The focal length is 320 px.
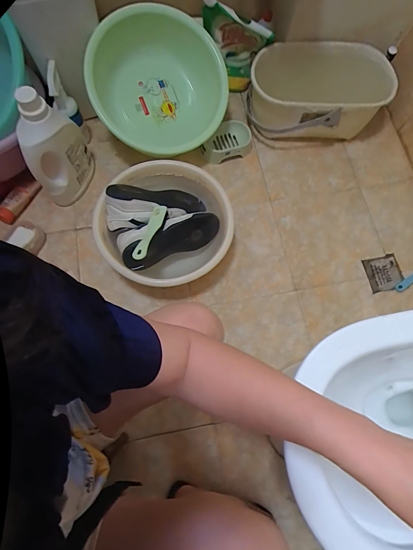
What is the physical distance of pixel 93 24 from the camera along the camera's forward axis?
66.8 cm

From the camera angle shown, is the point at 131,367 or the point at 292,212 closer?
the point at 131,367

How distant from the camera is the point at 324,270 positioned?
3.034 feet

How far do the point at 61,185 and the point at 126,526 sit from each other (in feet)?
2.499

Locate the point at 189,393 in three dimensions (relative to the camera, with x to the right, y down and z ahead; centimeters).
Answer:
(-1.8, 12.6, 33.8)

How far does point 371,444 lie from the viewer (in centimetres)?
26.3

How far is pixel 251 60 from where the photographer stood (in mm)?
981

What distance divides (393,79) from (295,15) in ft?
1.051

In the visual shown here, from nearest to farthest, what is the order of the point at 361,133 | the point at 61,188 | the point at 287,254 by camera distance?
the point at 61,188
the point at 287,254
the point at 361,133

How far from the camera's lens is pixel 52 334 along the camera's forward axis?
32.1 centimetres

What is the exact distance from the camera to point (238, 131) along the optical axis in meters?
1.011

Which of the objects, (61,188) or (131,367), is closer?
(131,367)

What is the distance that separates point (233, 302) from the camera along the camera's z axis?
89.1 cm

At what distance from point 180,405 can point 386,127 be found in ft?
3.517

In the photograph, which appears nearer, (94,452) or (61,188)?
(94,452)

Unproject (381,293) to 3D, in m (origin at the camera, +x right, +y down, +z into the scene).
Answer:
(0.493, 0.053, 0.904)

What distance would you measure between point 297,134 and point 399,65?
1.187ft

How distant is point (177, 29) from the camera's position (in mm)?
828

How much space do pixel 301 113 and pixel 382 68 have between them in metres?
0.230

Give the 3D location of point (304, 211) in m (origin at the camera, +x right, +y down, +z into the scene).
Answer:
(0.298, -0.193, 0.975)

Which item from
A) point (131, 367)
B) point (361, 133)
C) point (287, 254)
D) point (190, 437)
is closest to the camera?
point (131, 367)

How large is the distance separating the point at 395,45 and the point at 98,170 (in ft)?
3.114

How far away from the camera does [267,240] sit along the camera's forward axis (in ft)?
3.142
